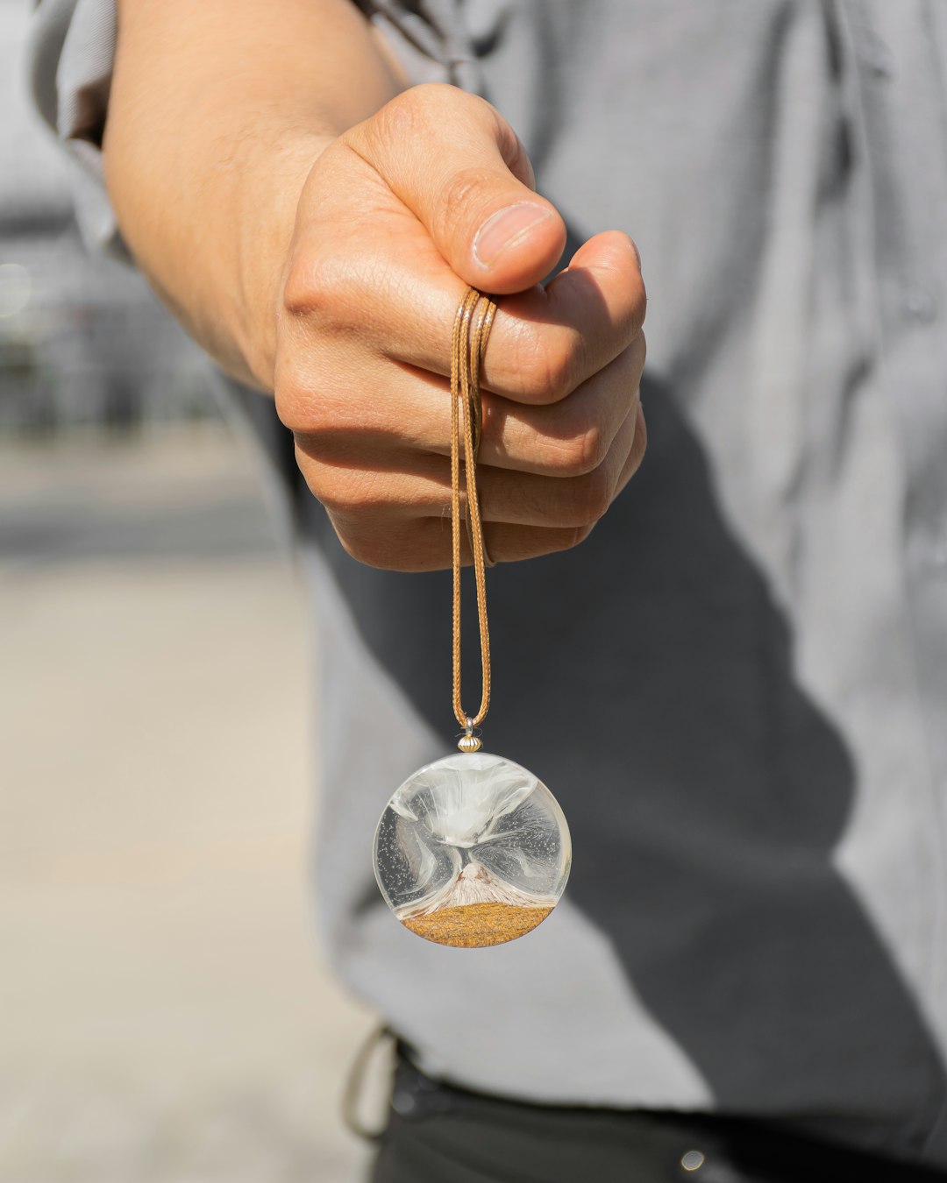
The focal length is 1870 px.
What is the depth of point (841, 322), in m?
0.46
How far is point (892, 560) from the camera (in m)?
0.45
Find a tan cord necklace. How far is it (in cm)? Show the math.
Position in the image: (473, 798)
Endpoints: (467, 293), (473, 945)
Size in the image = sqrt((473 - 467)^2 + (945 - 293)^2) = 652 px
Physical size: about 12.8 cm
Depth = focal length * physical size / size in the image = 1870 * 12.8 / 652 = 36.7 cm
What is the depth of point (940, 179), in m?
0.46
